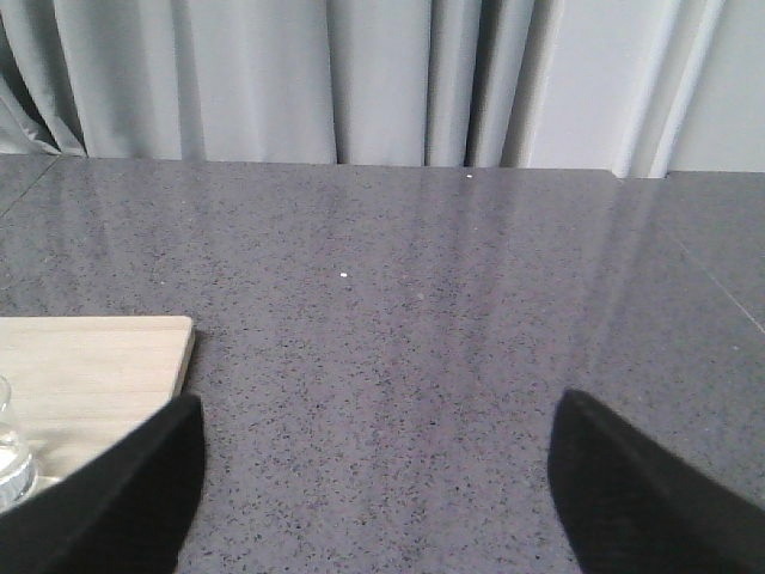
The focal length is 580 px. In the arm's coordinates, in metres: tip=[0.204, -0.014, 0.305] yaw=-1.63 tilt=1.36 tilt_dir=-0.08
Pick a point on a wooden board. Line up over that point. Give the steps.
Wooden board: pixel (89, 377)
Spot straight below the gripper: below the image
Offset right in the image ≈ -0.174 m
Offset up in the image ≈ 0.202 m
Image right, in the arm's axes = (cos(yaw), sin(yaw)) = (cos(-1.63), sin(-1.63)) = (-0.059, -0.998)
Image up, in the arm's axes = (-sin(yaw), cos(yaw)) = (0.998, -0.059)
Move = offset right * image right + offset up * image up = -0.174 * (-0.059, -0.998) + 0.202 * (0.998, -0.059) = (0.212, 0.162) m
New position = tip + move = (0.204, -0.014) + (0.212, 0.162) = (0.416, 0.148) m
Length of the move = sqrt(0.212^2 + 0.162^2) = 0.267 m
Already lined up (within 0.02 m)? 0.267 >= 0.02, so no
